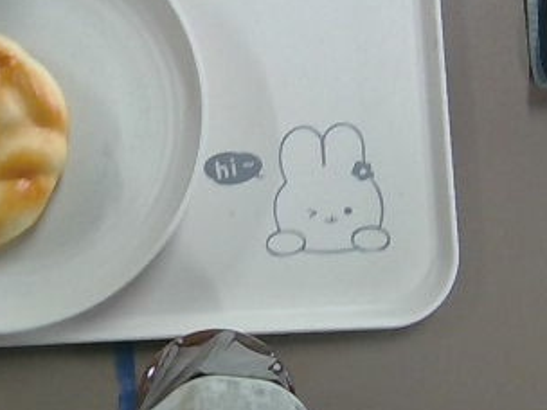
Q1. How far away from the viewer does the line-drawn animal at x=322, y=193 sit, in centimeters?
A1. 41.5 cm

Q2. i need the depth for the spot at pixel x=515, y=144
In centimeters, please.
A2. 42.9 cm

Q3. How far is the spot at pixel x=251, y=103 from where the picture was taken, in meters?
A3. 0.414 m

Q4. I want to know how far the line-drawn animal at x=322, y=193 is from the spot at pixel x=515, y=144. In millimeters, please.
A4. 99 mm

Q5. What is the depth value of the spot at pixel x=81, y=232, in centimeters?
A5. 39.6 cm

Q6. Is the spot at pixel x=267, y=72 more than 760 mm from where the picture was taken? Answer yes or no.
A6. no

